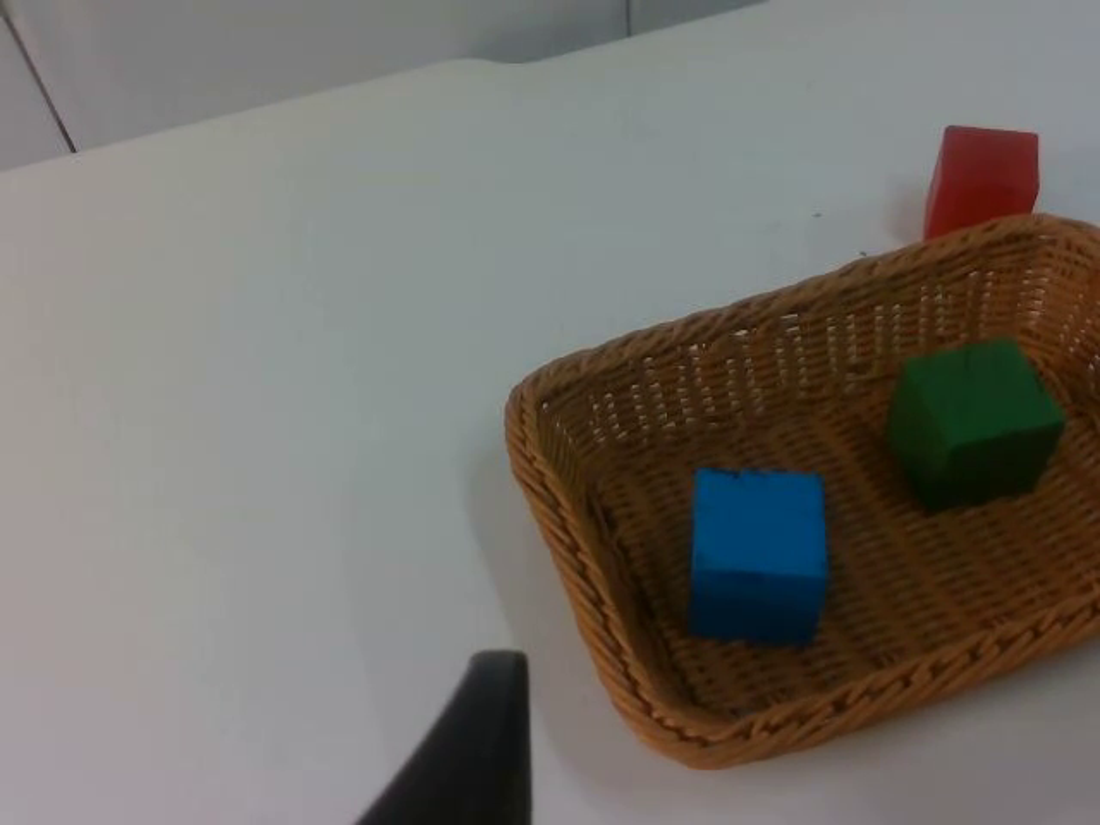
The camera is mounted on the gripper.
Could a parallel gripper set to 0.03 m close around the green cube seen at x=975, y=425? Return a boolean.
false
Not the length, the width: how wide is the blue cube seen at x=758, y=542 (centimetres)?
approx. 4.9 cm
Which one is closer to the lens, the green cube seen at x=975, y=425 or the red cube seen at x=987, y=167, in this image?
the green cube
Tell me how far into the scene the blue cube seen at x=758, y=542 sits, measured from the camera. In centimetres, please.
approx. 39.5 cm
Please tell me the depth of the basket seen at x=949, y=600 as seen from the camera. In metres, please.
approx. 0.433 m
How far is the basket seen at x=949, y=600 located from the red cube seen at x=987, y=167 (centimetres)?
approx. 24.4 cm
